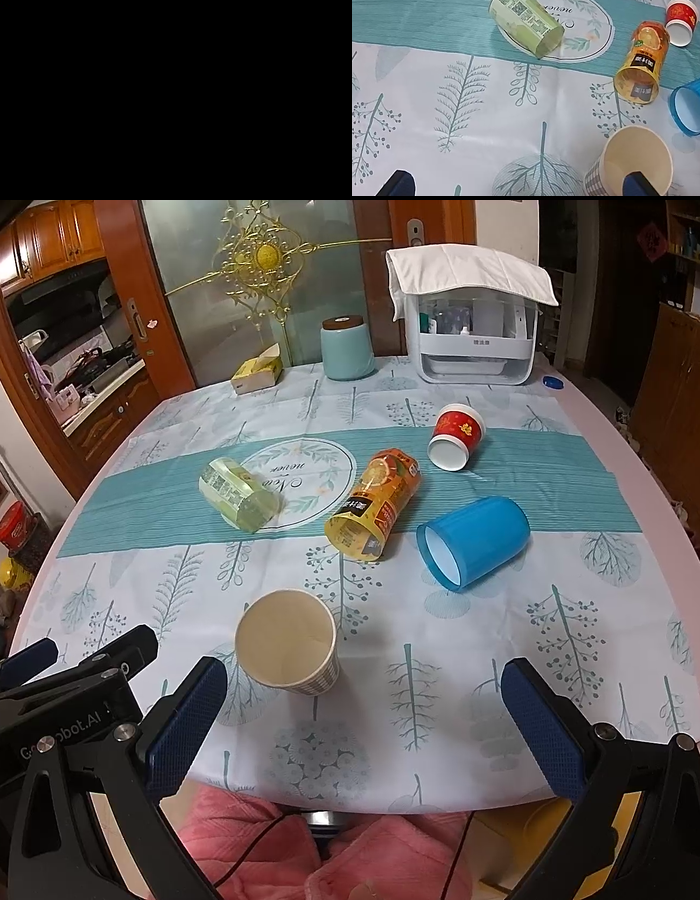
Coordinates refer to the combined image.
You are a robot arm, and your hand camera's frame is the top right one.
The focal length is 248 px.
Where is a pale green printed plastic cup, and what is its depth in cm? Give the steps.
Location: (526, 22)
Edges: (510, 37), (541, 5)
Apparent size = √((541 − 510)² + (37 − 5)²) = 45 px
Real size ≈ 6.6 cm
Depth = focal length × real size ÷ apparent size = 248 × 6.6 ÷ 45 = 36.4 cm
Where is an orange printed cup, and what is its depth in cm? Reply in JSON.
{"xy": [643, 64], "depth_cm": 29.6}
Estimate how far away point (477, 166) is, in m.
0.279
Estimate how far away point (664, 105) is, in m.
0.337
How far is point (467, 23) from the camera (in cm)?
40.7
